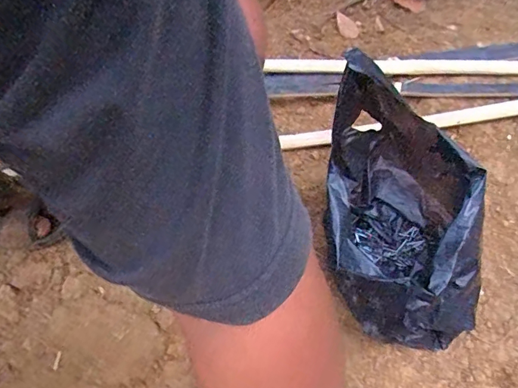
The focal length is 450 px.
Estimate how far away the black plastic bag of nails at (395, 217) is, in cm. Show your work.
Edges: (382, 71), (369, 335)
True size ≈ 25.1 cm
Size in pixels = √((382 − 369)² + (335 − 71)²) = 264 px
Depth = focal length × true size ÷ size in pixels = 450 × 25.1 ÷ 264 = 42.8 cm
